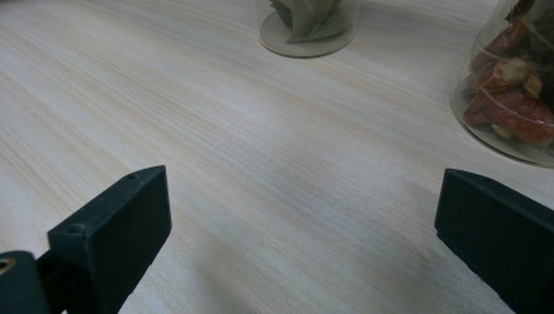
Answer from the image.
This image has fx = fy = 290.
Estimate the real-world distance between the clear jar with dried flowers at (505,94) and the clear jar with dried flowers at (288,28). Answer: I'd say 0.109m.
